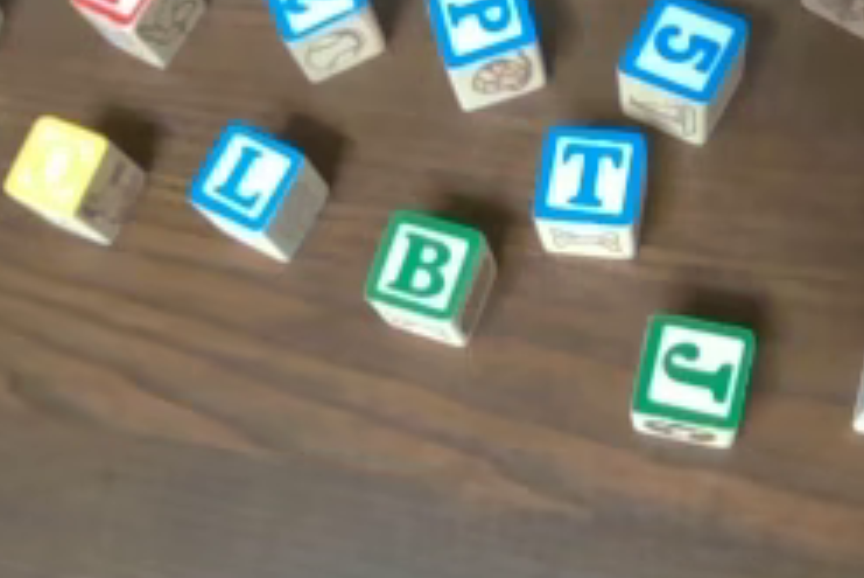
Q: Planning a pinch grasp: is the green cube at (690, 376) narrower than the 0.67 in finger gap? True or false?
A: False.
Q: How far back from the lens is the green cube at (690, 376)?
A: 13 in.
